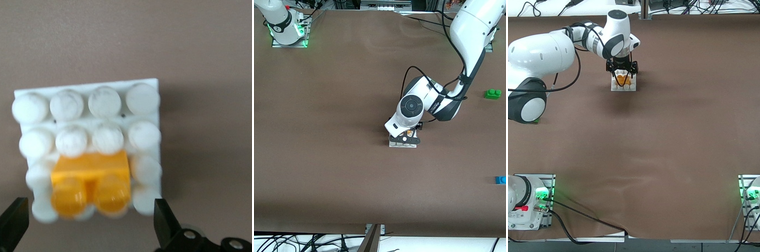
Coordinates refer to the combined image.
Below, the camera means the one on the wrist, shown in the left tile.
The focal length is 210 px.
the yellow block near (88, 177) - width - 6 centimeters.
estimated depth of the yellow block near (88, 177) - 17 centimeters.
